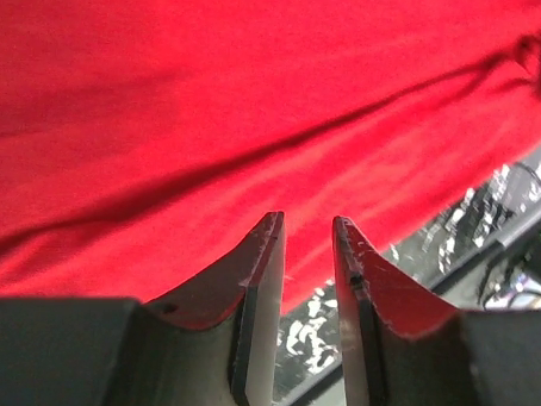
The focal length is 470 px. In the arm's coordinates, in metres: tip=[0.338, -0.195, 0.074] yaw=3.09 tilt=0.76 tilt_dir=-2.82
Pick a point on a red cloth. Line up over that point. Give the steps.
Red cloth: pixel (175, 57)
Going straight down, the gripper lands at: (214, 149)
Error right in the picture ≈ -0.009 m
Error up in the picture ≈ 0.042 m
Picture right, in the arm's axes = (cos(yaw), sin(yaw)) = (cos(3.09), sin(3.09)) = (-0.999, 0.052)
Picture up, in the arm's axes = (-sin(yaw), cos(yaw)) = (-0.052, -0.999)
Move = error right · picture right + error up · picture up = -0.009 · (-0.999, 0.052) + 0.042 · (-0.052, -0.999) = (0.007, -0.042) m
New position = tip + move = (0.338, -0.195) + (0.007, -0.042) = (0.345, -0.237) m
Distance to move = √(0.007² + (-0.042)²) = 0.043 m
Lined up to begin with (within 0.02 m)? 0.043 ≥ 0.02, so no
